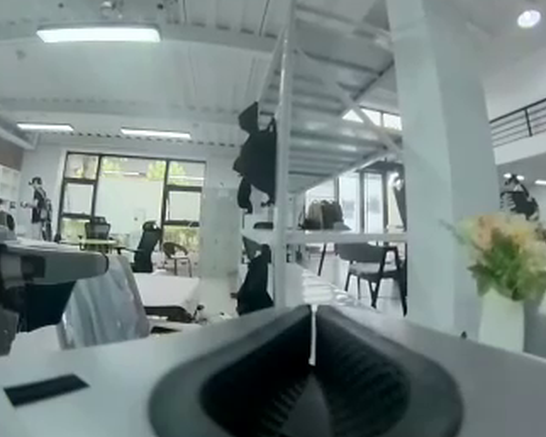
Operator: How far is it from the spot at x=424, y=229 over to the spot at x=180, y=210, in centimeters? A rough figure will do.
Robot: Approximately 483cm.
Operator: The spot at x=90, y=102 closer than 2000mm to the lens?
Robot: No.
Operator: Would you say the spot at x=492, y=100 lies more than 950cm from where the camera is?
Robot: No.
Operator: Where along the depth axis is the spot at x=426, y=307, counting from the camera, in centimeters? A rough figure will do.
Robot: Approximately 70cm.
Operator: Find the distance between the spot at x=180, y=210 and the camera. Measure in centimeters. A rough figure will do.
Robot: Approximately 498cm.
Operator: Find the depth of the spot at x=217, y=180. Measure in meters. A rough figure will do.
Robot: Approximately 5.14m.
